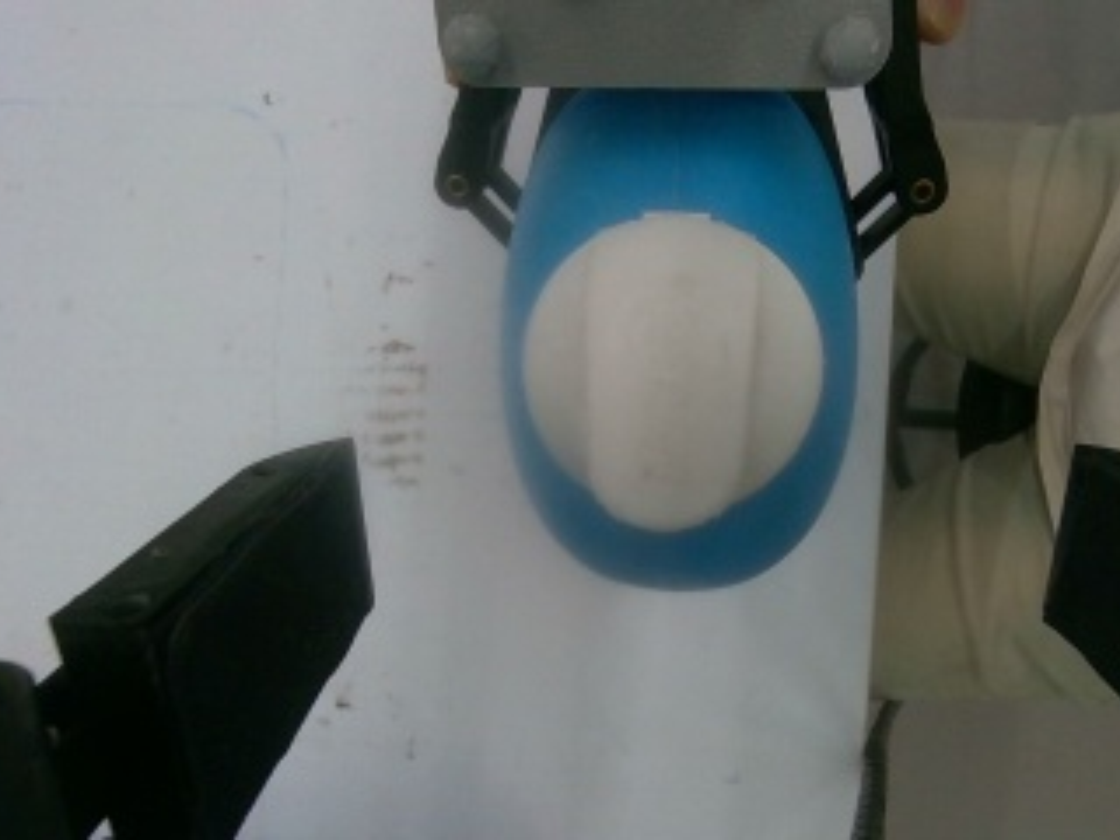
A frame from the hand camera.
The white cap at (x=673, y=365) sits 9 centimetres from the camera.
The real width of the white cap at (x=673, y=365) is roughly 4 centimetres.
